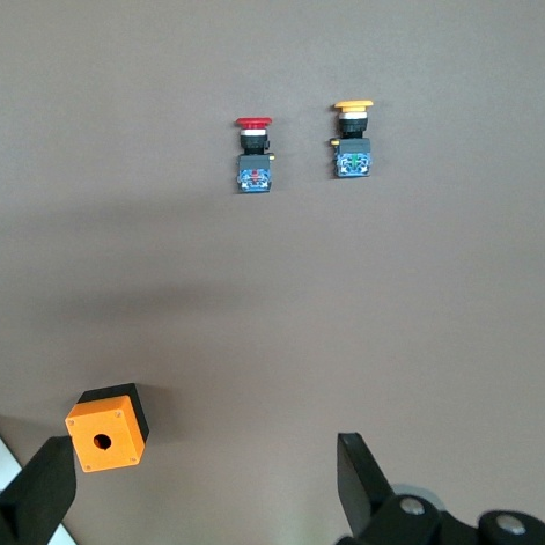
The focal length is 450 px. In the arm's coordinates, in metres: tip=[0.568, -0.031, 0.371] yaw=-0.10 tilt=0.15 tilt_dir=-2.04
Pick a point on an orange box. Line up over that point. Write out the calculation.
Orange box: pixel (108, 425)
Where the gripper would land: (240, 248)
Gap right in the picture ≈ -0.155 m
Gap up in the picture ≈ -0.198 m
Picture right, in the arm's axes = (cos(yaw), sin(yaw)) = (cos(-0.10), sin(-0.10)) = (0.995, -0.100)
Picture up, in the arm's axes = (-sin(yaw), cos(yaw)) = (0.100, 0.995)
Move = gap right × picture right + gap up × picture up = -0.155 × (0.995, -0.100) + (-0.198) × (0.100, 0.995) = (-0.174, -0.182) m
Target = tip + move = (0.568, -0.031) + (-0.174, -0.182) = (0.394, -0.213) m
Distance to move = √((-0.174)² + (-0.182)²) = 0.252 m
Lined up to begin with (within 0.02 m)? 0.252 ≥ 0.02, so no
